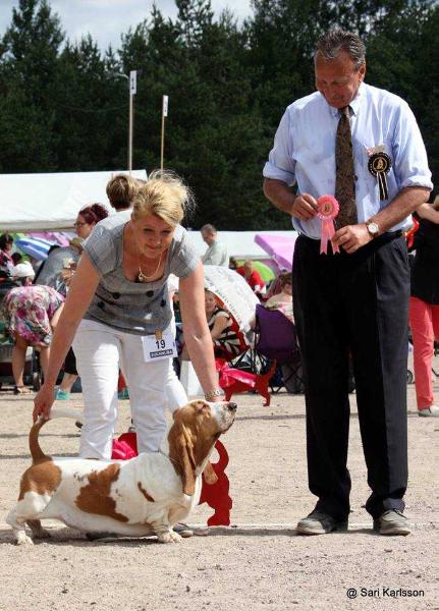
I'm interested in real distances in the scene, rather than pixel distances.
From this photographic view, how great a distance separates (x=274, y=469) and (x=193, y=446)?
9.11ft

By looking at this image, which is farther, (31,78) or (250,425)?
(31,78)

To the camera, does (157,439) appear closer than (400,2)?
Yes

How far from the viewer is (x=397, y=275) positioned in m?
5.03

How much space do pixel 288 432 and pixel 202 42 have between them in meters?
58.9

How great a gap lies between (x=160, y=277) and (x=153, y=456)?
74 centimetres

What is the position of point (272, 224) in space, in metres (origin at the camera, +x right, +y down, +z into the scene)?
(2.52, -3.85, 59.94)

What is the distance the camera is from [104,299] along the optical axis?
5250 millimetres

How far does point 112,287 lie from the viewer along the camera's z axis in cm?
517

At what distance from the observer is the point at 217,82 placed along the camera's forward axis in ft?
213

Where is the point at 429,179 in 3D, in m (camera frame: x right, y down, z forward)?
(0.82, -0.49, 4.95)

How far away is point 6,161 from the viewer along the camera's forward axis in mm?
59281

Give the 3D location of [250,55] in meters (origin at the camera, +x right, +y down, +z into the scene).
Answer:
(1.68, -13.78, 69.50)

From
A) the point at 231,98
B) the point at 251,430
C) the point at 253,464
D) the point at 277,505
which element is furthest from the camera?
the point at 231,98

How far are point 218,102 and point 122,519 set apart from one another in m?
59.8

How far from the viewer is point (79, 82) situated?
65938 mm

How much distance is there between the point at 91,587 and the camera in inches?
164

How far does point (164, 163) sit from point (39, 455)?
172ft

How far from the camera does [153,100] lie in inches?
2370

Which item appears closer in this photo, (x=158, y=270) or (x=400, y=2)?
(x=158, y=270)

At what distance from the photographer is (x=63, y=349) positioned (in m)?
5.03

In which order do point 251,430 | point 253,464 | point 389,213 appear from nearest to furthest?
point 389,213
point 253,464
point 251,430

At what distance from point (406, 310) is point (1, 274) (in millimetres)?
11293
